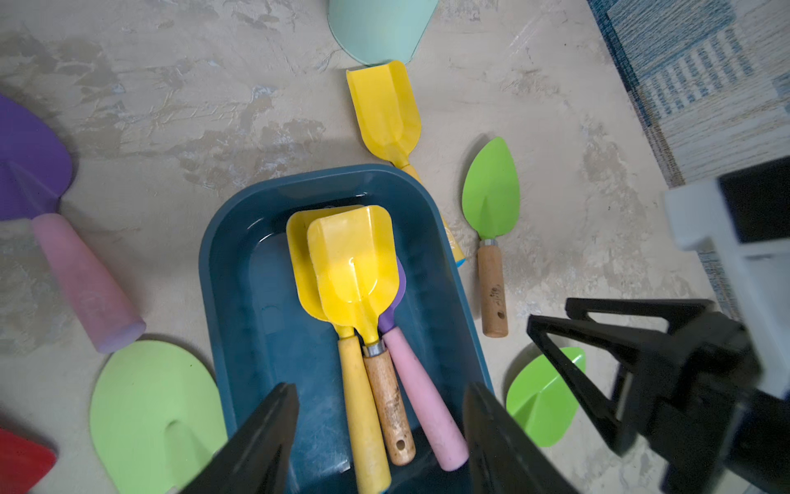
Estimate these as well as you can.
(1) Would the gripper still be short of the box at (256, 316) after advancing 20 cm in the direction it points?
Solution: No.
(2) Would the gripper still be short of the pink handle after advancing 5 cm in the direction it points?
Solution: Yes.
(3) Find the left/right offset of the box relative to the tips of the gripper. Report lengths in cm.
Solution: Left: 9.7 cm.
(4) Give me the in-plane correction for aiming the gripper at the pink handle. Report lengths in cm.
Solution: Right: 3.2 cm, then down: 11.1 cm.
